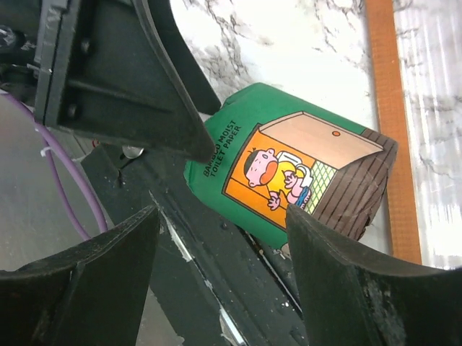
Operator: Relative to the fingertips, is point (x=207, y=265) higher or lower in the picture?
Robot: lower
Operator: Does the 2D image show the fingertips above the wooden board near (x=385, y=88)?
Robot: no
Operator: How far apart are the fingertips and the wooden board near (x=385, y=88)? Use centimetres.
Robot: 18.3 cm
